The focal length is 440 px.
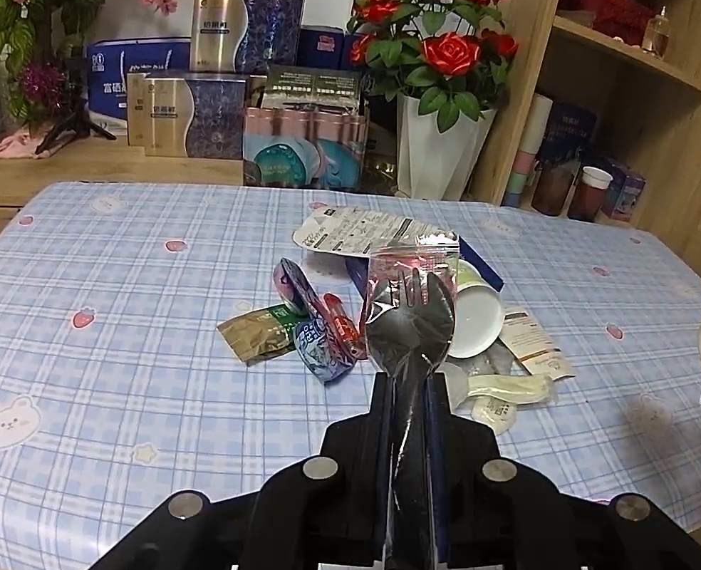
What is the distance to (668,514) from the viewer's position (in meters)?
0.272

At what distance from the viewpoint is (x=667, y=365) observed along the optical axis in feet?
1.422

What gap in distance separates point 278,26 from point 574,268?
0.676 m

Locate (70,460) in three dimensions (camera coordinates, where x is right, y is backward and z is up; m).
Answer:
(-0.219, -0.267, -0.133)

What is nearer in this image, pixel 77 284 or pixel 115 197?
pixel 77 284

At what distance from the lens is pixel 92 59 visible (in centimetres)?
76.8

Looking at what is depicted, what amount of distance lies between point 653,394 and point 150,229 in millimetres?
649

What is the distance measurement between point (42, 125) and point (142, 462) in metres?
0.920

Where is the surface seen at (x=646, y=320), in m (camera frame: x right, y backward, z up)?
(0.408, -0.508, -0.054)

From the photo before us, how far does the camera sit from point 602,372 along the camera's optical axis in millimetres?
419

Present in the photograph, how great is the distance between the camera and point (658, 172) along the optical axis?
774 mm

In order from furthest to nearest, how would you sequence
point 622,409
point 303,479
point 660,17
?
point 660,17, point 622,409, point 303,479

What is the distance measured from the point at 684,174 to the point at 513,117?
0.434 meters

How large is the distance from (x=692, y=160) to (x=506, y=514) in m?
0.960

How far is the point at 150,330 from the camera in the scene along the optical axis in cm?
39.4

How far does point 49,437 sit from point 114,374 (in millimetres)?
87

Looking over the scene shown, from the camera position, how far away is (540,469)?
31.6 centimetres

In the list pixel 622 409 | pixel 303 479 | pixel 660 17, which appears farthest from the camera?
pixel 660 17

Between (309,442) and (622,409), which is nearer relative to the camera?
(309,442)

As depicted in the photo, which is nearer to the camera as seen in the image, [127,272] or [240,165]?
[127,272]

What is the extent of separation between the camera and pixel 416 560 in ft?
0.263

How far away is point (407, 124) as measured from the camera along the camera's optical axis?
2.285 feet

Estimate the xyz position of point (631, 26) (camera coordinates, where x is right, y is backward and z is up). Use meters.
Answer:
(0.581, -0.670, 0.555)
